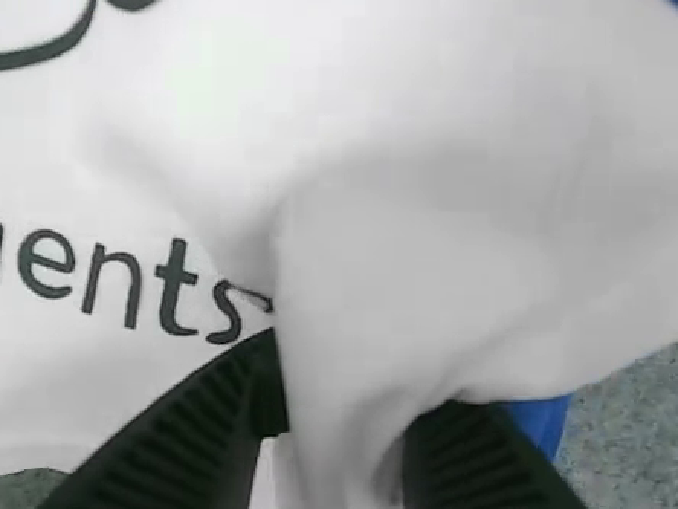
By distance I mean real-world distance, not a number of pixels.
Query: How far is it from the spot at <246, 418> over to the spot at <32, 499>?
Result: 136 mm
Query: How far is it from the spot at <588, 427> over to the spot at <211, 428>?
Result: 152 mm
Query: How far is it from the spot at <147, 506> over to the spot at <156, 462>?
Result: 8 mm
Query: Which is the more distant of the spot at <211, 428> and the spot at <32, 499>?
Result: the spot at <32, 499>
